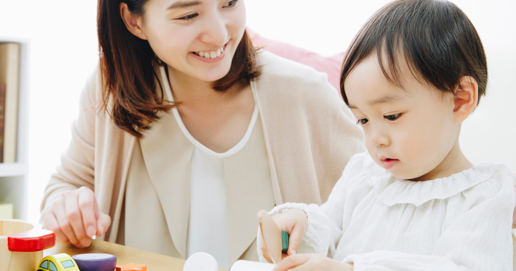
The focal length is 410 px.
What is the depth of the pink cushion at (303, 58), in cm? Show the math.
Edge pixels: (246, 28), (339, 78)
Real span ≈ 38.8 cm
Span in the image = √((339 - 246)² + (78 - 28)²) = 106 px
Depth = focal length · real span / span in the image = 410 · 38.8 / 106 = 150.1 cm
